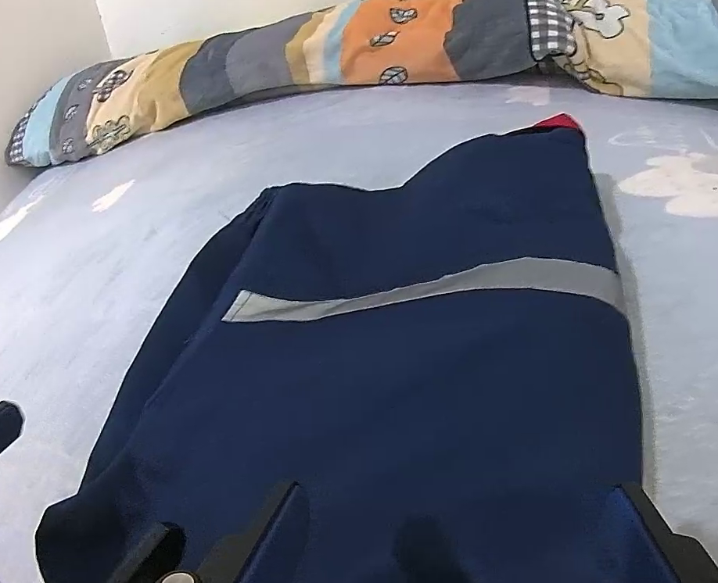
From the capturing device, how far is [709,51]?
478mm

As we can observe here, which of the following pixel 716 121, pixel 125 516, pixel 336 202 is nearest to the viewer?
pixel 125 516

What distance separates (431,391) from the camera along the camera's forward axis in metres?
0.222

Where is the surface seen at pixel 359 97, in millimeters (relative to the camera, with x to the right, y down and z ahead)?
(-10, -305, 728)

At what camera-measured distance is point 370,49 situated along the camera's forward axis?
2.298 ft

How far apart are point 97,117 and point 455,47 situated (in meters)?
0.748

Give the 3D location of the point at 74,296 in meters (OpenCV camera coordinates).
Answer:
(-0.333, -0.006, 0.499)

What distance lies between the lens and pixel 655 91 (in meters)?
0.541

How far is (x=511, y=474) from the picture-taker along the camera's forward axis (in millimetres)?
185

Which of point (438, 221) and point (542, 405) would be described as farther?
point (438, 221)

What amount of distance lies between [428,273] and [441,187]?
91mm

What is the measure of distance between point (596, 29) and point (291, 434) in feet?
2.144

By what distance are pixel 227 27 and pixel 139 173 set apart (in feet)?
2.554

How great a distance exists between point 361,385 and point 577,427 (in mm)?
104

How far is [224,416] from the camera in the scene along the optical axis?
0.789 ft

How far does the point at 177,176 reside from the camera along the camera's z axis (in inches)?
26.45

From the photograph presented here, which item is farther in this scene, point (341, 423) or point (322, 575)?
point (341, 423)

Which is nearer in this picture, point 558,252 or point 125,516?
point 125,516

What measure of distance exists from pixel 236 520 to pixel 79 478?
183 mm

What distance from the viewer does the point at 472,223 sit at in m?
0.310

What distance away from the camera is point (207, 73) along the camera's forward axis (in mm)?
802

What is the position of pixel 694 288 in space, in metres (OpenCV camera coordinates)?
(0.236, -0.009, 0.290)

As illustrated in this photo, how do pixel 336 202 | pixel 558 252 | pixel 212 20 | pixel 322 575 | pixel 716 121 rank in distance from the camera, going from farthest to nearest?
pixel 212 20 → pixel 716 121 → pixel 336 202 → pixel 558 252 → pixel 322 575
